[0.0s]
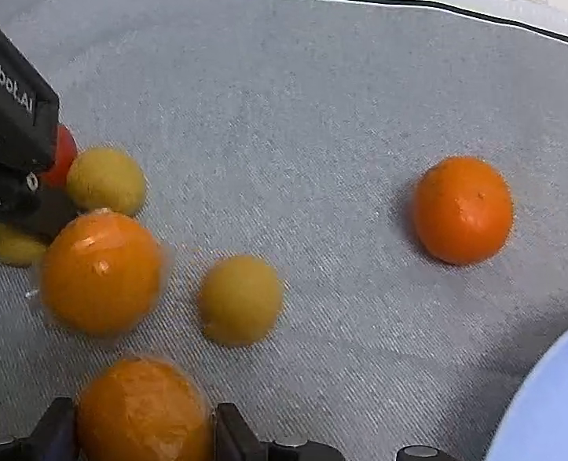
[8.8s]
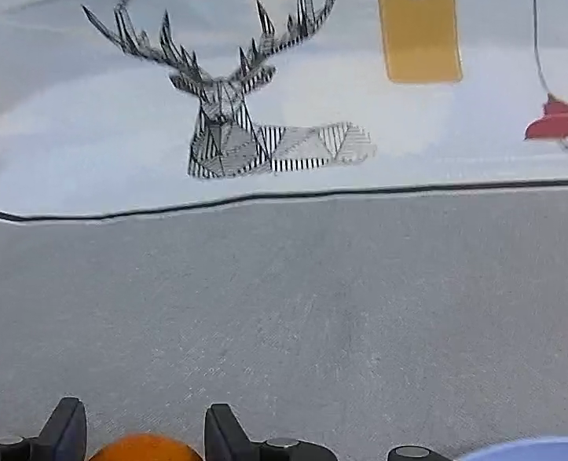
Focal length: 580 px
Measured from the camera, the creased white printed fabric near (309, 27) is 0.441m away.
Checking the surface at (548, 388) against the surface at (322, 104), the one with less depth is the surface at (548, 388).
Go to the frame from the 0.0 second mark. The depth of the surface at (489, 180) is 0.208m.
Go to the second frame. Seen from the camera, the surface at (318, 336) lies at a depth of 0.286m.
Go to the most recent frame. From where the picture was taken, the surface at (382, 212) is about 0.347m away.
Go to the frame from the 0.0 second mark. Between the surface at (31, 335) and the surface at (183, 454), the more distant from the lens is the surface at (31, 335).
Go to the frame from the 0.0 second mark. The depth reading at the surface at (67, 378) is 0.178m.
